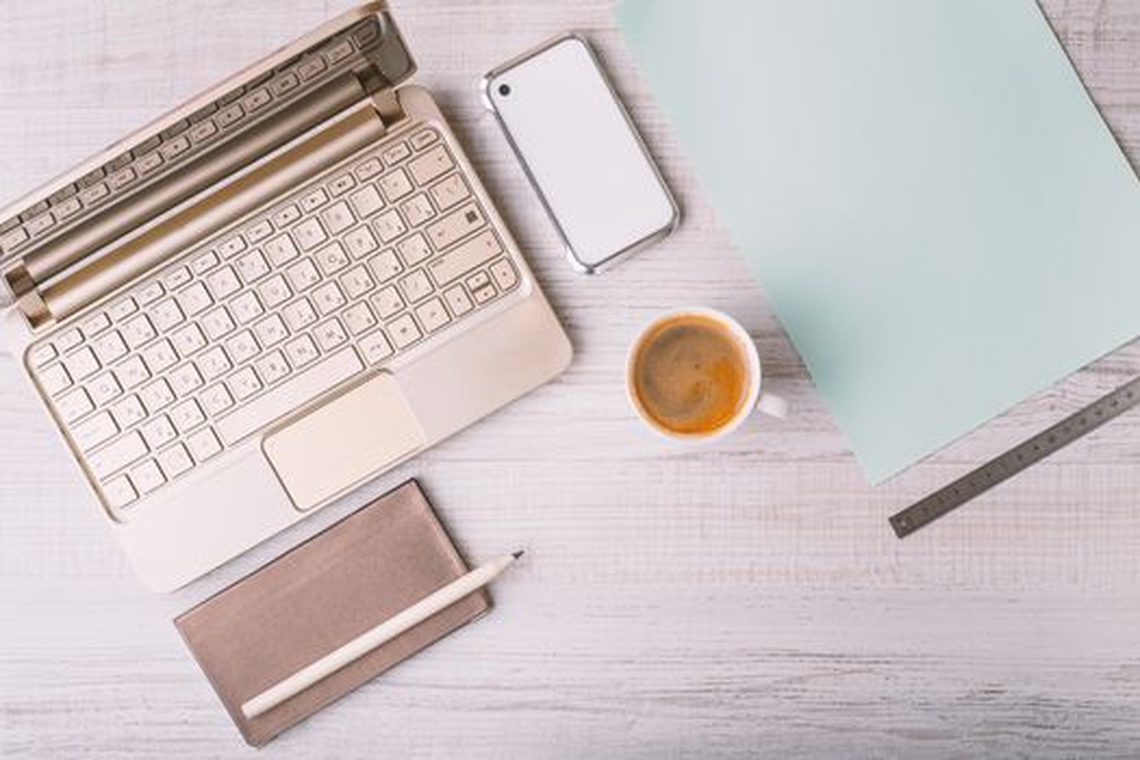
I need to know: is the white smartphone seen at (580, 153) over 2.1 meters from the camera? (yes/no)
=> No
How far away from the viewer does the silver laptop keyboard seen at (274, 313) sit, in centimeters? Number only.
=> 86.7
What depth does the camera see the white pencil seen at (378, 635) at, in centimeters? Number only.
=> 85.8
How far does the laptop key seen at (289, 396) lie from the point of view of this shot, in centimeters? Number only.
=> 86.7
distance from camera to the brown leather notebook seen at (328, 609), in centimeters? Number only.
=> 87.3
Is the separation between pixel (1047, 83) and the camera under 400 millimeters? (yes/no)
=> No
